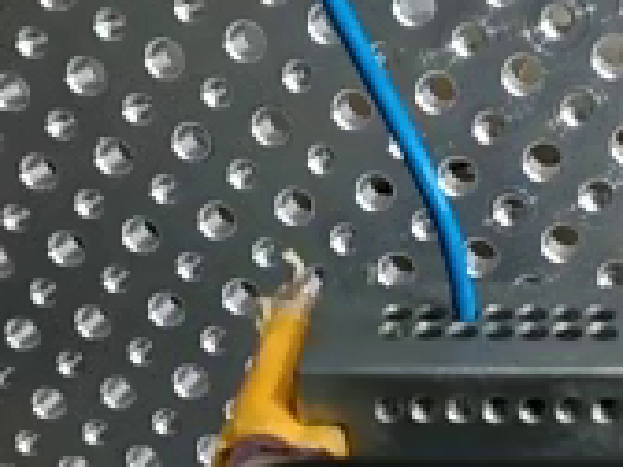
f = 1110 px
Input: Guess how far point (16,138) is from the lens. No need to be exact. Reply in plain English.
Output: In this image, the depth of point (16,138) is roughly 11 in.
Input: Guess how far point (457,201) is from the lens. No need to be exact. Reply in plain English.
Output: In this image, the depth of point (457,201) is roughly 10 in.
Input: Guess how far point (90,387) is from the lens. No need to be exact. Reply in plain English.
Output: In this image, the depth of point (90,387) is roughly 12 in.
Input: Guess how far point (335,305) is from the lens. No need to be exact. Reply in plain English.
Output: In this image, the depth of point (335,305) is roughly 5 in.
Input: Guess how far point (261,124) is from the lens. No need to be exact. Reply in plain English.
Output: In this image, the depth of point (261,124) is roughly 10 in.
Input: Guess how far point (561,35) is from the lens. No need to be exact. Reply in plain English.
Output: In this image, the depth of point (561,35) is roughly 9 in.
